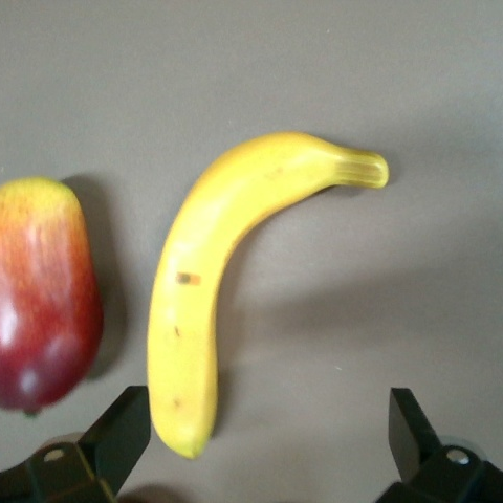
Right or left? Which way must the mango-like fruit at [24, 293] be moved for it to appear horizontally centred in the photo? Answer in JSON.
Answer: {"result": "right"}
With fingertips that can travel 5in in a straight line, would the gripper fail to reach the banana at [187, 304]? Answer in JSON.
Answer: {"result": false}
